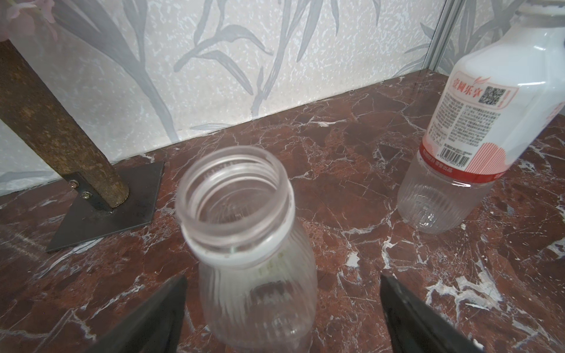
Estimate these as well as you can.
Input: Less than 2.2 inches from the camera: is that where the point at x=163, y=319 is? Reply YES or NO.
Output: NO.
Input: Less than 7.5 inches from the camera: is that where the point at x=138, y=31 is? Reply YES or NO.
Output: NO.
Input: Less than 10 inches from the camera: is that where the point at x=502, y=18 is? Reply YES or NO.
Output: NO.
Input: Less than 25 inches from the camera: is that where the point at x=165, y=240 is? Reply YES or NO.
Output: YES.
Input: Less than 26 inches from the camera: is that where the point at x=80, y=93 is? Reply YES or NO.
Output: YES.
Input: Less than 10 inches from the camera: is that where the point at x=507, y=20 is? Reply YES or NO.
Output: NO.
